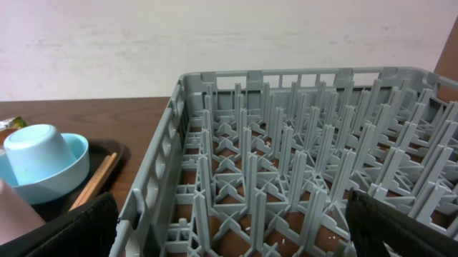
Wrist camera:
### Pushing the white cup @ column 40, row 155 from its right side in the image, would it travel toward the middle or the edge of the photo?
A: the edge
B: the middle
A

### To bring the white cup to the middle of the view, should the image content be dragged right or left?
A: right
B: left
A

